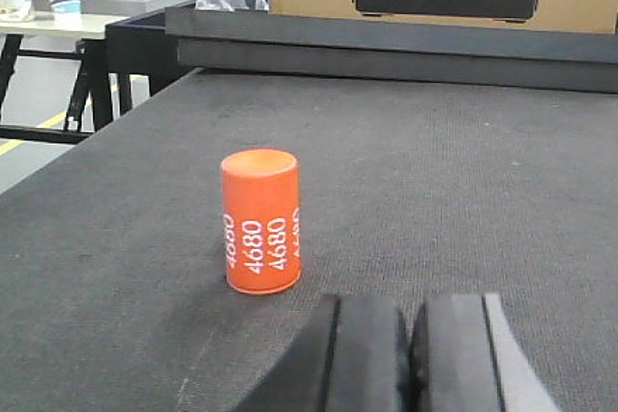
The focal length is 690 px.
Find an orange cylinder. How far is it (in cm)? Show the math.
Position in the image: (262, 239)
Endpoints: (259, 149), (263, 292)
Span in the image = √((263 - 259)² + (292 - 149)²) = 143 px
True span ≈ 8.9 cm
Distance from the camera = focal length × true span / span in the image = 690 × 8.9 / 143 = 42.9 cm
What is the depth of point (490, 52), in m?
0.916
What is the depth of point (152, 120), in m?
0.768
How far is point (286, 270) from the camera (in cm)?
43.3
